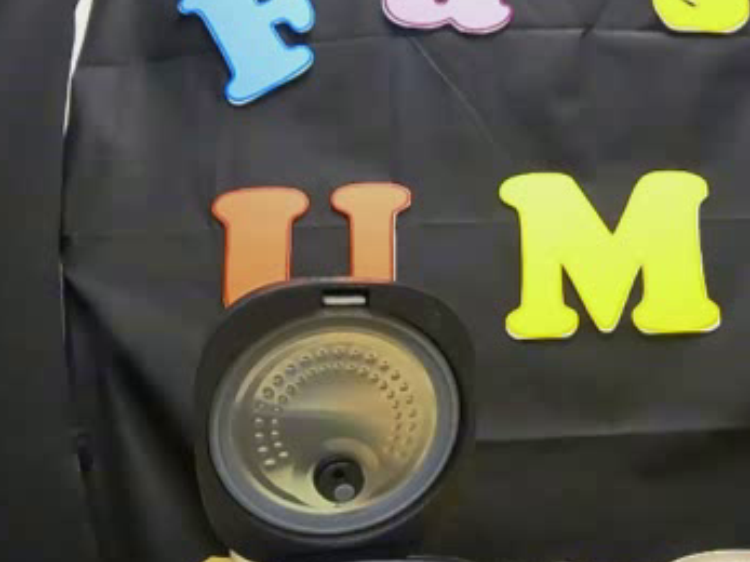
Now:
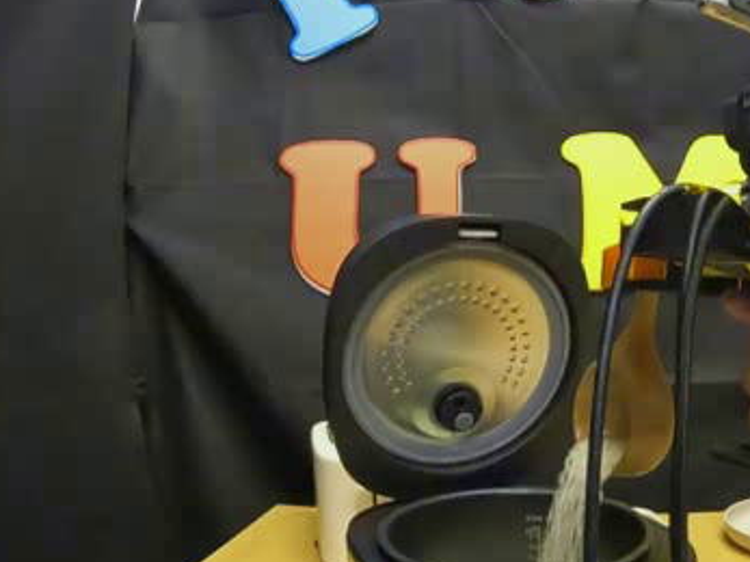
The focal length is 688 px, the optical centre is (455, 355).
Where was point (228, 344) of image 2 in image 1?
[162, 395]
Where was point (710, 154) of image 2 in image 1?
[658, 190]
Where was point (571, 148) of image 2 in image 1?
[510, 189]
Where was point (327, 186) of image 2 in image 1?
[259, 235]
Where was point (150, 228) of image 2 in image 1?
[85, 278]
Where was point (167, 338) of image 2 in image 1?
[105, 387]
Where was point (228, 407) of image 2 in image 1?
[166, 459]
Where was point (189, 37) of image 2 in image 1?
[128, 82]
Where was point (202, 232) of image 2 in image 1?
[135, 283]
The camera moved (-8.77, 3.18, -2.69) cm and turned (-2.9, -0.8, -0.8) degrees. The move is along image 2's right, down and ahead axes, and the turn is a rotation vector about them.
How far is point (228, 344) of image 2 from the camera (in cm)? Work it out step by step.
In image 1: (162, 395)
Lens distortion: too large to triangulate
Estimated depth ≈ 105.6 cm
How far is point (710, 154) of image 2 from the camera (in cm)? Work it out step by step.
In image 1: (658, 190)
Lens distortion: too large to triangulate
Estimated depth ≈ 107.9 cm
